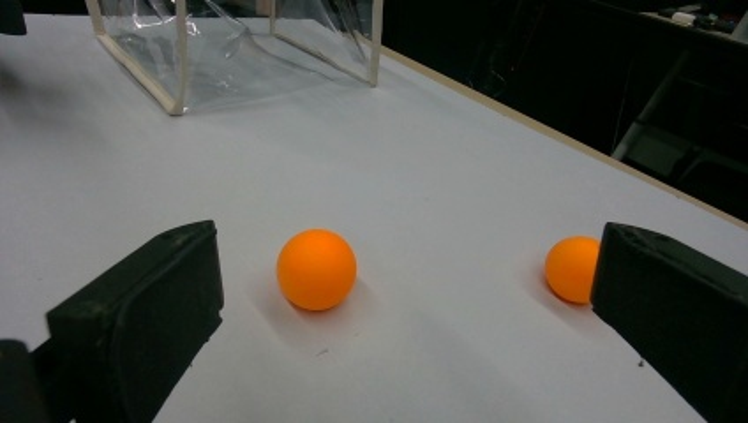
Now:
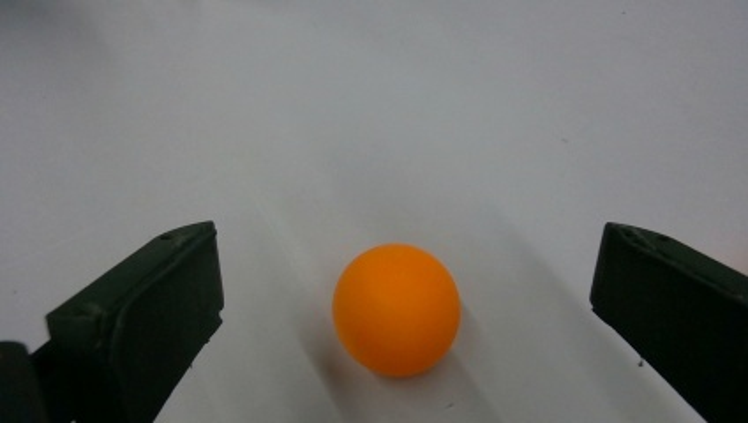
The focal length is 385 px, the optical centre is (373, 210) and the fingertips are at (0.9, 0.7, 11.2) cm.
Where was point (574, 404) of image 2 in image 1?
[437, 333]
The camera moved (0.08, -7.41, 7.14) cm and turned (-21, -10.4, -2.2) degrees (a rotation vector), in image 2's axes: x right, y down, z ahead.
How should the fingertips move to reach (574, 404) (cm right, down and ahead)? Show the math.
Same point in image 1: (437, 333)
Lens distortion: small
With the camera's turn undone = (437, 333) rotated by (21, 10.4, 2.2) degrees = (505, 193)
Parallax in y = 193 - 404 = -211 px
Pixels from centre = 193 - 210 = -17 px
Depth = (focal length · move down - pixels from centre · move ahead) / parallax = (385 · (-7.41) - (-17) · 7.14) / (-211) = (-2852.85 - (-121.38)) / (-211) = -2731.47 / (-211) = 12.9 cm
Right of the camera = (x - centre x) · depth / focal length = (574 - 373) · 12.9 / 385 = 6.7 cm
Down from the camera = (y - centre y) · depth / focal length = (404 - 210) · 12.9 / 385 = 6.5 cm
Offset = (right, down, depth) - fingertips = (6.7, 6.5, 12.9) - (0.9, 0.7, 11.2) = (5.8, 5.8, 1.7) cm
Between the fingers? no
